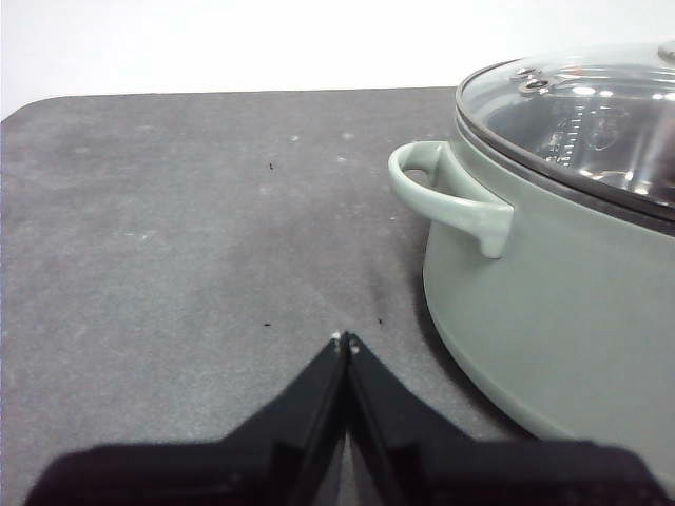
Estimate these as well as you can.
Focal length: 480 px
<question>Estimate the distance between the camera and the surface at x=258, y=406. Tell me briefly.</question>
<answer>Close to 260 mm.</answer>
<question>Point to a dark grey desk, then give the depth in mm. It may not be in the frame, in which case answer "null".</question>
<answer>x=170, y=233, 399 mm</answer>
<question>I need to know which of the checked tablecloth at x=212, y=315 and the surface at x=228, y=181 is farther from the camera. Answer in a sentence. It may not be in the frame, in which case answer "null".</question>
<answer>null</answer>
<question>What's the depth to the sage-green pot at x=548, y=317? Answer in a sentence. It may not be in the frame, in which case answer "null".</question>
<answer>I'd say 194 mm.</answer>
